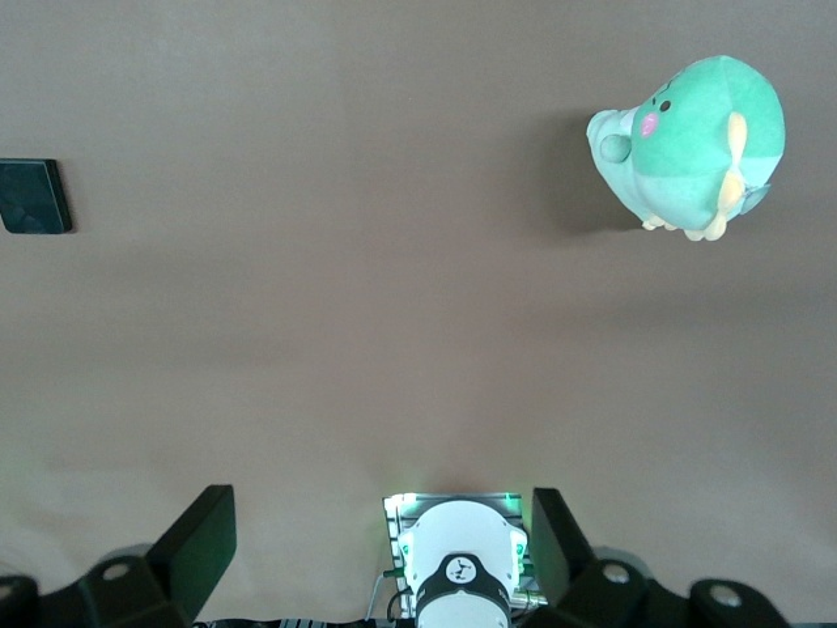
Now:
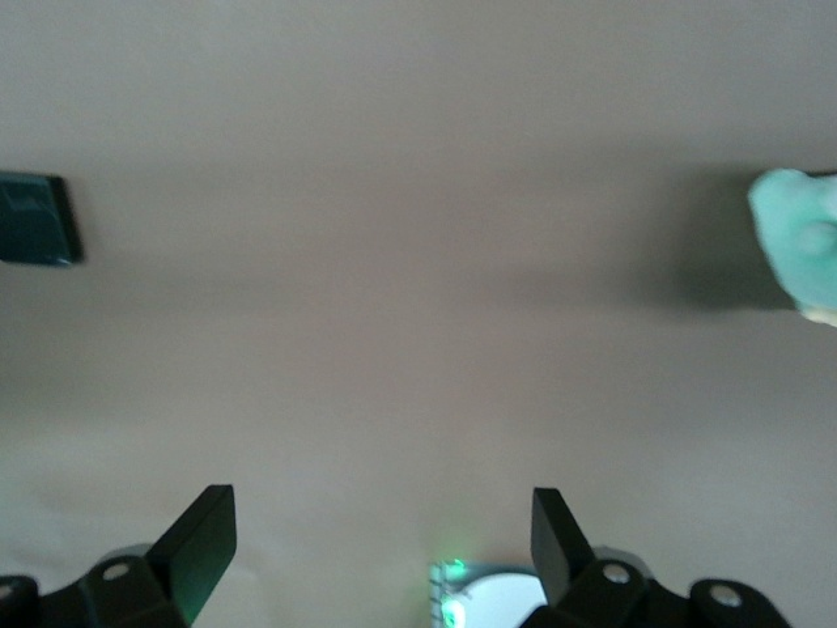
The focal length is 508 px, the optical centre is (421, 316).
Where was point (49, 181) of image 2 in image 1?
[45, 162]
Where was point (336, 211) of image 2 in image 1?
[270, 172]
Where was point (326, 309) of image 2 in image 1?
[269, 257]
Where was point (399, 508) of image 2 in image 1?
[349, 442]
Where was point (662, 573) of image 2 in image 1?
[588, 493]
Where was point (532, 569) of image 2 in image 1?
[473, 497]
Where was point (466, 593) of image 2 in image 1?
[416, 523]
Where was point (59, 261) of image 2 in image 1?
[54, 228]
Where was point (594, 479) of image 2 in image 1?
[512, 400]
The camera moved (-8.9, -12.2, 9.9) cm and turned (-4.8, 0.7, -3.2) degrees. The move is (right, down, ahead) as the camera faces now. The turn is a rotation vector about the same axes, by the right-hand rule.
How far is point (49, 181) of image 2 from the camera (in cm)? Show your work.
Match in image 1: (45, 162)
Lens distortion: small
Without the rotation = (45, 162) rotated by (4.8, -0.7, 3.2) degrees = (34, 90)
Disparity in y = 90 − 181 = -91 px
Pixels from centre = 90 − 316 = -226 px
Depth = (focal length × move down − pixels from centre × move ahead) ÷ disparity = (508 × (-12.2) − (-226) × 9.9) ÷ (-91) = (-6197.6 − (-2237.4)) ÷ (-91) = -3960.2 ÷ (-91) = 43.5 cm
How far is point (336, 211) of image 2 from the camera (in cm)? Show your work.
Match in image 1: (270, 172)
Lens distortion: small
Without the rotation = (270, 172) rotated by (4.8, -0.7, 3.2) degrees = (269, 115)
Disparity in y = 115 − 211 = -96 px
Pixels from centre = 115 − 316 = -201 px
Depth = (focal length × move down − pixels from centre × move ahead) ÷ disparity = (508 × (-12.2) − (-201) × 9.9) ÷ (-96) = (-6197.6 − (-1989.9)) ÷ (-96) = -4207.7 ÷ (-96) = 43.8 cm
